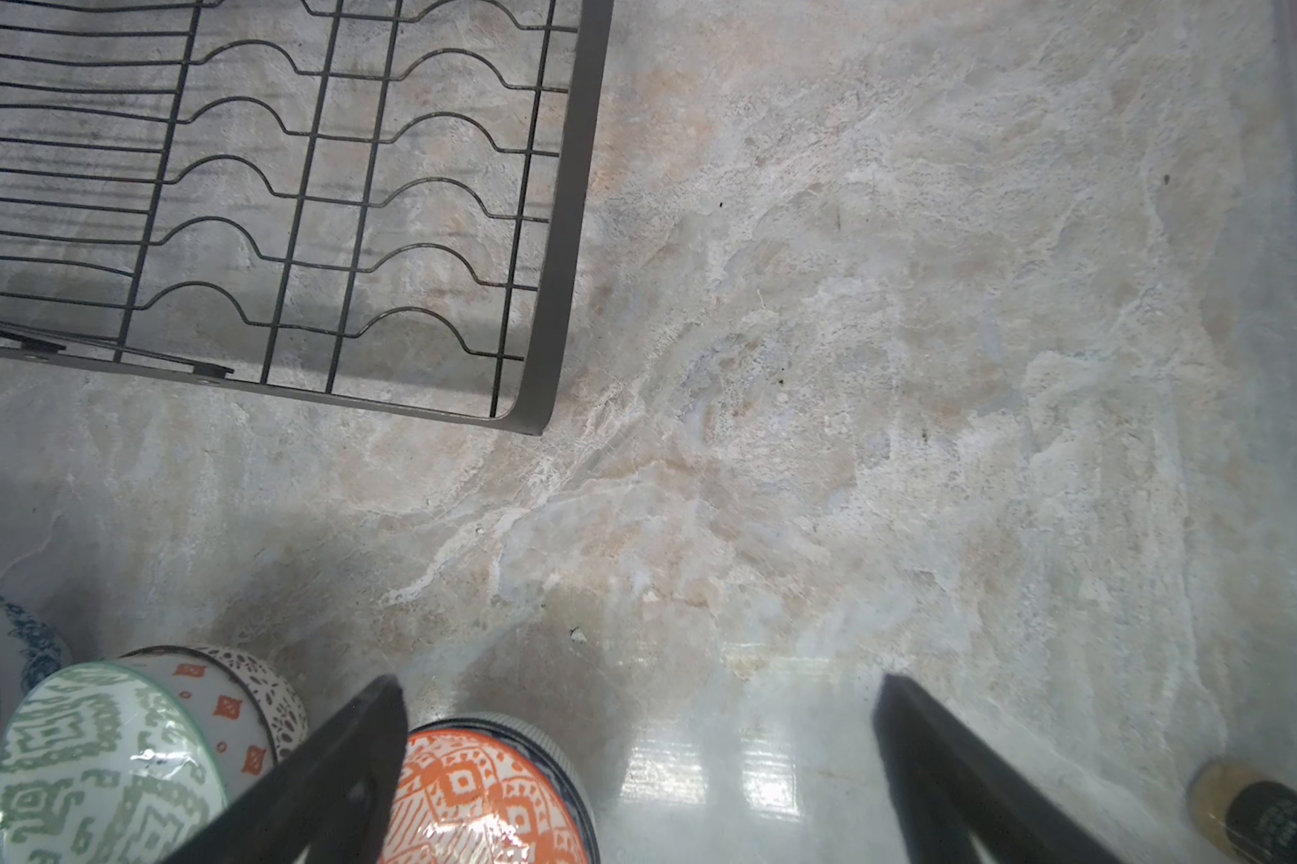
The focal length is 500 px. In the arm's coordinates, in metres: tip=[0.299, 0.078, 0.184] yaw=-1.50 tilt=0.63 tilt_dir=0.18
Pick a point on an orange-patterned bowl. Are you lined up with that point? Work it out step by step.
Orange-patterned bowl: pixel (489, 803)
Going straight down, the gripper lands at: (663, 575)
Gap right in the picture ~ -0.063 m
Gap up in the picture ~ -0.070 m
Picture right, in the arm's axes = (cos(yaw), sin(yaw)) = (cos(-1.50), sin(-1.50)) = (0.071, -0.997)
Picture up, in the arm's axes = (-sin(yaw), cos(yaw)) = (0.997, 0.071)
Move = gap right * picture right + gap up * picture up = -0.063 * (0.071, -0.997) + (-0.070) * (0.997, 0.071) = (-0.074, 0.058) m
New position = tip + move = (0.299, 0.078) + (-0.074, 0.058) = (0.225, 0.136) m
Distance to move = sqrt((-0.074)**2 + 0.058**2) = 0.094 m
Lined up (within 0.02 m)? 0.094 >= 0.02, so no
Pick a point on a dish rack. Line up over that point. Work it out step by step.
Dish rack: pixel (276, 175)
Going straight down, the gripper lands at: (663, 575)
Gap right in the picture ~ -0.229 m
Gap up in the picture ~ 0.219 m
Picture right, in the arm's axes = (cos(yaw), sin(yaw)) = (cos(-1.50), sin(-1.50)) = (0.071, -0.997)
Picture up, in the arm's axes = (-sin(yaw), cos(yaw)) = (0.997, 0.071)
Move = gap right * picture right + gap up * picture up = -0.229 * (0.071, -0.997) + 0.219 * (0.997, 0.071) = (0.202, 0.244) m
New position = tip + move = (0.299, 0.078) + (0.202, 0.244) = (0.501, 0.322) m
Distance to move = sqrt(0.202**2 + 0.244**2) = 0.317 m
Lined up before the move (within 0.02 m)? 0.317 >= 0.02, so no
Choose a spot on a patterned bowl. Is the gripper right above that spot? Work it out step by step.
Patterned bowl: pixel (108, 779)
Going straight down, the gripper lands at: (663, 575)
Gap right in the picture ~ -0.262 m
Gap up in the picture ~ -0.086 m
Picture right, in the arm's axes = (cos(yaw), sin(yaw)) = (cos(-1.50), sin(-1.50)) = (0.071, -0.997)
Picture up, in the arm's axes = (-sin(yaw), cos(yaw)) = (0.997, 0.071)
Move = gap right * picture right + gap up * picture up = -0.262 * (0.071, -0.997) + (-0.086) * (0.997, 0.071) = (-0.104, 0.255) m
New position = tip + move = (0.299, 0.078) + (-0.104, 0.255) = (0.195, 0.333) m
Distance to move = sqrt((-0.104)**2 + 0.255**2) = 0.275 m
Lined up (within 0.02 m)? 0.275 >= 0.02, so no
